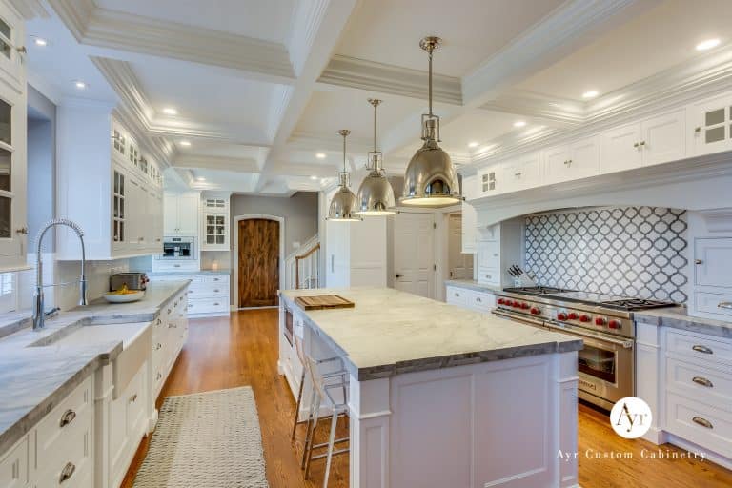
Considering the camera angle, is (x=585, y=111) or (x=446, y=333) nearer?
(x=446, y=333)

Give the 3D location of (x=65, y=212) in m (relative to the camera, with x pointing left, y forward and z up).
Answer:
(2.11, 2.60, 0.22)

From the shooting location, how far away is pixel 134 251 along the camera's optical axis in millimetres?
3330

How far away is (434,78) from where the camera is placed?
8.19 feet

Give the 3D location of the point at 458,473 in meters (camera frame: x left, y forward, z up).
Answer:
(-0.44, 1.73, -1.07)

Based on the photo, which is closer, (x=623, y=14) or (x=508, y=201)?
(x=623, y=14)

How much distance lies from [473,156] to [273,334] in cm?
391

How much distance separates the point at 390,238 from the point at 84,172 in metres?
4.46

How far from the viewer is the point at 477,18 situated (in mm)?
1840

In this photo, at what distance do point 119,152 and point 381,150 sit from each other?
237 centimetres

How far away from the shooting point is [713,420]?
2.27 m

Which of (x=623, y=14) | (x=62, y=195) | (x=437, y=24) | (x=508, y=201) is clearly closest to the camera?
(x=623, y=14)

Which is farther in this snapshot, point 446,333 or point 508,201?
point 508,201

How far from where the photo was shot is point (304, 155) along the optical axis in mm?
4609

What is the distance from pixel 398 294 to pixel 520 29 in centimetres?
225

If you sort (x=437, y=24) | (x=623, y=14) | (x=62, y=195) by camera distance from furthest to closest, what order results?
(x=62, y=195), (x=437, y=24), (x=623, y=14)

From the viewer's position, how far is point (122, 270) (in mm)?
3998

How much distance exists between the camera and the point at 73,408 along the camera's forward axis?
151 centimetres

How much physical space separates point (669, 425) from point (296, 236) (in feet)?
23.1

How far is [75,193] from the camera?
8.57ft

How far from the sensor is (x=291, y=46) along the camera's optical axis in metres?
2.13

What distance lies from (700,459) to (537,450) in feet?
4.52

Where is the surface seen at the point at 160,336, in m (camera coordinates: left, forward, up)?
(1.81, 3.25, -0.82)
